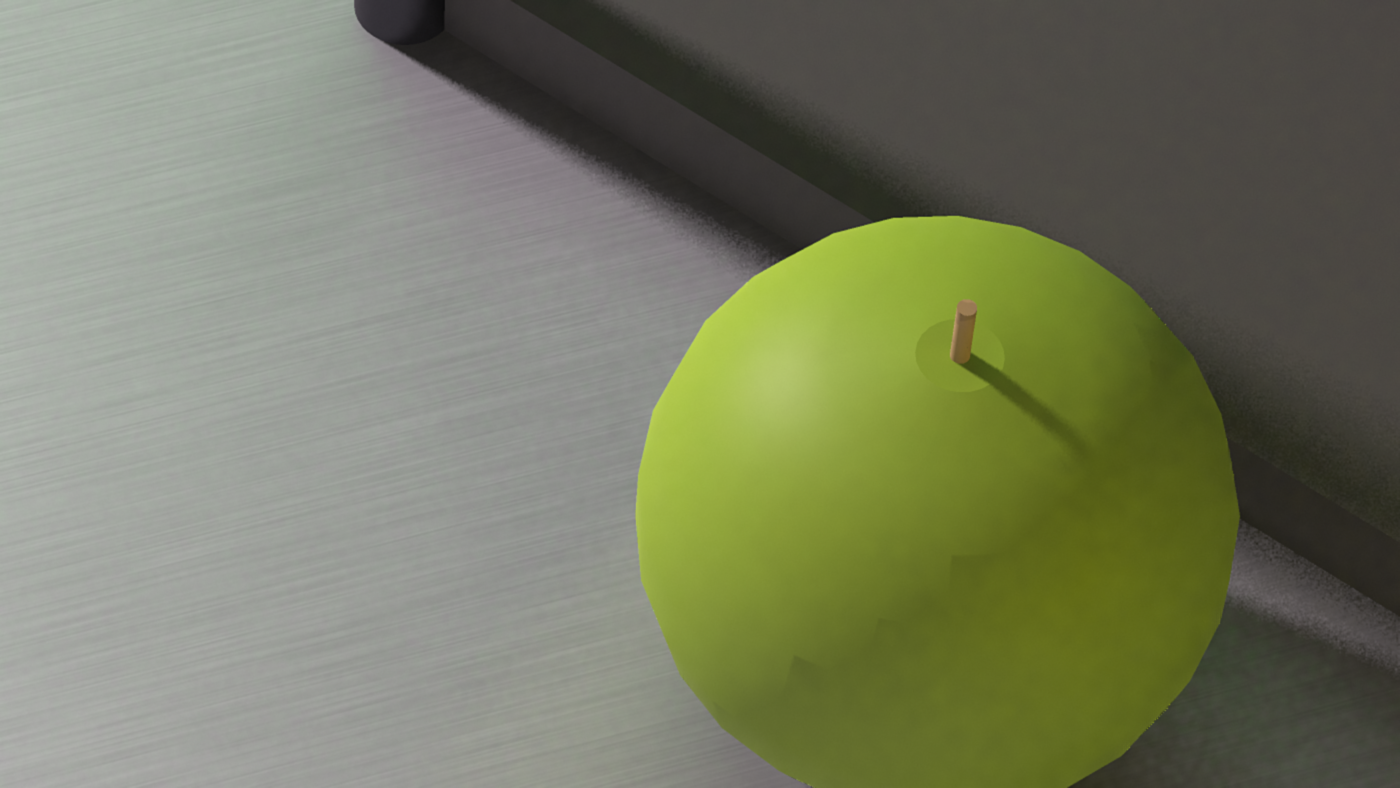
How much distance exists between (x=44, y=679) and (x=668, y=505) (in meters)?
0.095

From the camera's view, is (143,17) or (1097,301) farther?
(143,17)

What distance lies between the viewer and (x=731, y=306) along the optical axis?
754mm

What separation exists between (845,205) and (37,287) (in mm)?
113

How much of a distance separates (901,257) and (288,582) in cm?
10.3

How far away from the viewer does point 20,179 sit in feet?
2.724

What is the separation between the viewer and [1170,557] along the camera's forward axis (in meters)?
0.736

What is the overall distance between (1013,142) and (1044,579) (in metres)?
0.113

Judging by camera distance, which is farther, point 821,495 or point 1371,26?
point 1371,26

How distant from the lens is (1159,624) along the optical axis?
73.7cm

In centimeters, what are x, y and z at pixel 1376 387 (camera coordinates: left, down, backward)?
(-9.2, -0.1, -80.2)

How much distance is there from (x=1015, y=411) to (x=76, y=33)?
18.1cm

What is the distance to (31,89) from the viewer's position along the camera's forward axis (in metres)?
0.839

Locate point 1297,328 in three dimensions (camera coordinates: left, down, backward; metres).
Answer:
(-0.082, -0.009, -0.807)

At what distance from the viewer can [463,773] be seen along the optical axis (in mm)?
778

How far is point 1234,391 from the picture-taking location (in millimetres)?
800

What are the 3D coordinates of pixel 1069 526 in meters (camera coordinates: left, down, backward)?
(-0.046, 0.016, -0.727)

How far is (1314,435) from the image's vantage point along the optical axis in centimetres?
79.7

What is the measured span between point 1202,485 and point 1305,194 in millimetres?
90

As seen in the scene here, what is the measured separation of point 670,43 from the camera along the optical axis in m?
0.830
